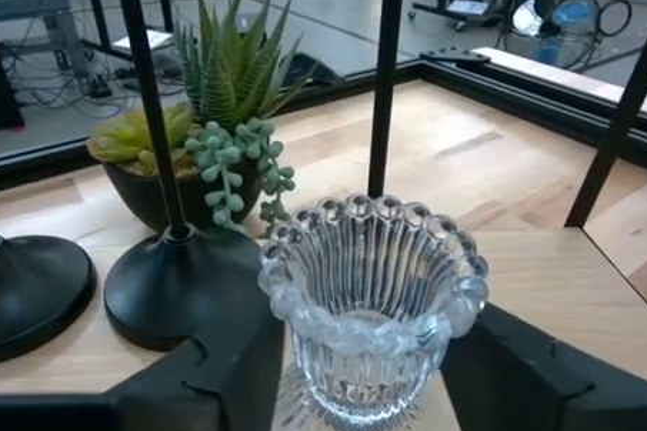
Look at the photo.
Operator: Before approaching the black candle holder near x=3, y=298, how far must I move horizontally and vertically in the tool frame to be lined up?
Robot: left: 5.1 inches / down: 1.3 inches
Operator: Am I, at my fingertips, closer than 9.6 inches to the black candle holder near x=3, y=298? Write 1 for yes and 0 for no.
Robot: 1
